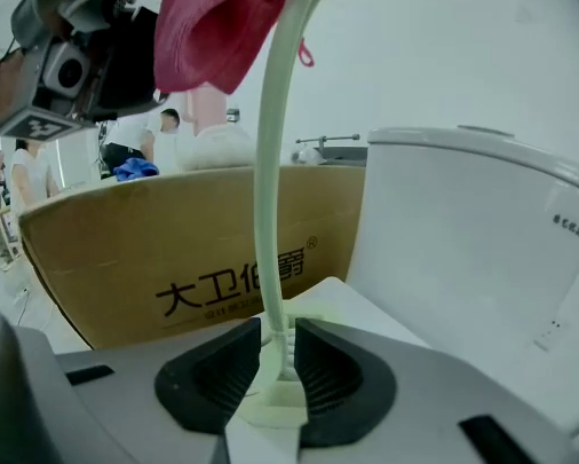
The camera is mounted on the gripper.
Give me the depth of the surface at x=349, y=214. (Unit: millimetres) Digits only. 486
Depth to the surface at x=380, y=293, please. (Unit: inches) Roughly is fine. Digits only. 12
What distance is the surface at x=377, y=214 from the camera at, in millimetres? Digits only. 299
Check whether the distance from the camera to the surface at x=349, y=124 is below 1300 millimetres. yes
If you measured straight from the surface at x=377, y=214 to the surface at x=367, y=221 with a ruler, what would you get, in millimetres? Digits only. 26
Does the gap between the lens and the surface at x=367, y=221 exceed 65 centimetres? no
